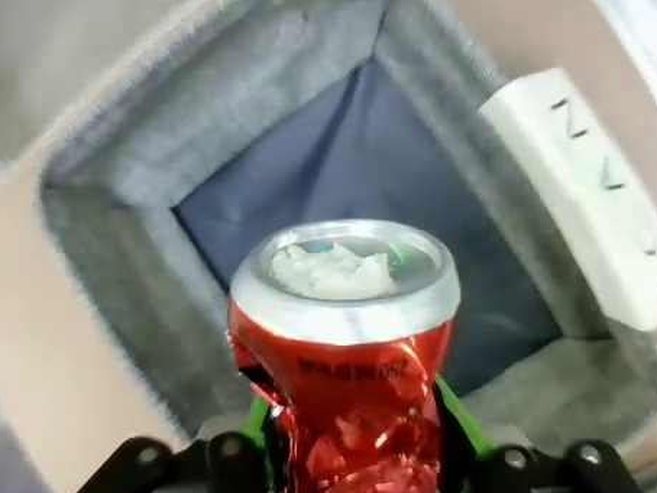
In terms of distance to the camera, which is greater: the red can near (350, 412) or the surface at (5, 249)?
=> surface at (5, 249)
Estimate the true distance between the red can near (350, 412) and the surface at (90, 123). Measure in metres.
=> 0.204
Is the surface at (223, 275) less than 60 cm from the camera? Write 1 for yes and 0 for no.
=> 1
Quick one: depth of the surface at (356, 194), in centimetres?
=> 31.0
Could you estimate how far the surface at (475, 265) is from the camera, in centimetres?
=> 29.8
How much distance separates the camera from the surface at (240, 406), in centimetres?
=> 29.7
